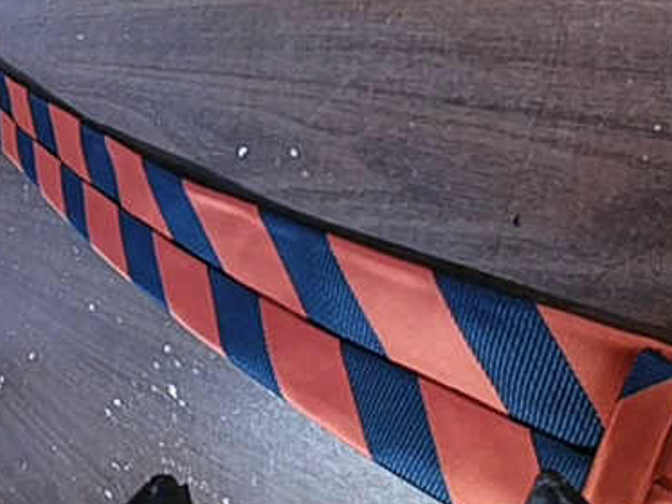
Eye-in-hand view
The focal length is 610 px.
Input: please estimate depth for the spot at (63, 98)
No need to be exact.
Output: roughly 10 inches
Input: How much farther into the scene does the spot at (9, 164) lie than the spot at (96, 321)? No need to be exact.
Output: roughly 2 inches
Input: From the viewpoint of this shot, is the spot at (163, 204) under 4 inches away?
Output: no
Input: the spot at (33, 472) further from lens than the spot at (496, 110)
Output: yes
